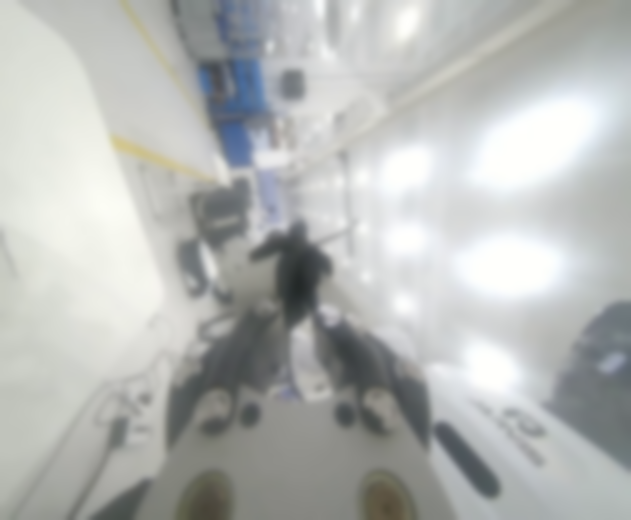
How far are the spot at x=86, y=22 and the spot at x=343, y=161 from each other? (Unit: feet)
18.4 ft.
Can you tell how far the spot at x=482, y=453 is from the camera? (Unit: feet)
0.7 ft.
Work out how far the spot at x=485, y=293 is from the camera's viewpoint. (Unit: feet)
11.2 ft.
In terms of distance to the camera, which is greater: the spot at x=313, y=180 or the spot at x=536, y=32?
The spot at x=313, y=180.
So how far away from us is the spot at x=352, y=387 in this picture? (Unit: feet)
0.2 ft.
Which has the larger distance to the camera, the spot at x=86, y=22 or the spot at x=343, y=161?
The spot at x=343, y=161.
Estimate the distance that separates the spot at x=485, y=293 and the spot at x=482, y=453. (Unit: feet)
13.6 ft.
